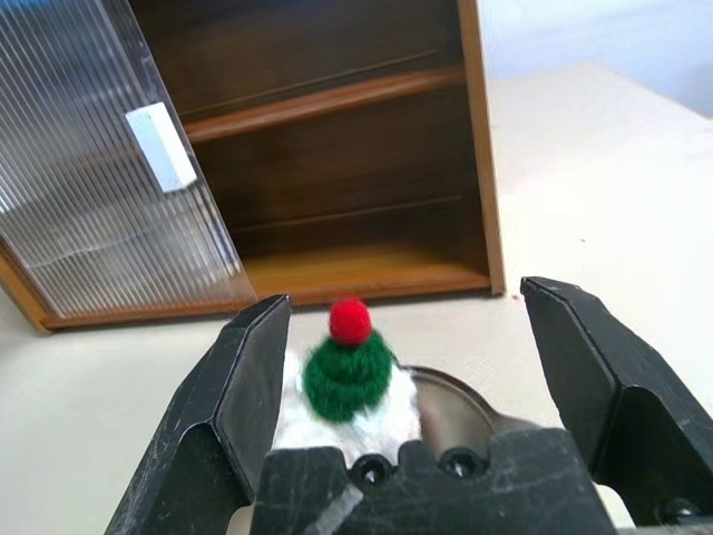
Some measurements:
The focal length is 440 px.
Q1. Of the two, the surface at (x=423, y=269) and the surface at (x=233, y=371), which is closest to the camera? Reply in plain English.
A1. Of the surface at (x=423, y=269) and the surface at (x=233, y=371), the shallower in depth is the surface at (x=233, y=371).

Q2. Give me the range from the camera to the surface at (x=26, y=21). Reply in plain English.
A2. The depth of the surface at (x=26, y=21) is 28.9 centimetres.

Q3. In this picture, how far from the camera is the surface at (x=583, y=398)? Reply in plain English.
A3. Looking through the camera, the surface at (x=583, y=398) is about 7.6 centimetres away.

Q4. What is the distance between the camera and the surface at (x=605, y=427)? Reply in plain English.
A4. The surface at (x=605, y=427) lies at roughly 7.0 centimetres from the camera.

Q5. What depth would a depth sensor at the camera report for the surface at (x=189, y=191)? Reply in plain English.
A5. From the viewpoint of this photo, the surface at (x=189, y=191) is 34.0 centimetres away.

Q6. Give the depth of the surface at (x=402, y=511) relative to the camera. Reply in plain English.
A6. From where the picture was taken, the surface at (x=402, y=511) is about 5.7 centimetres away.

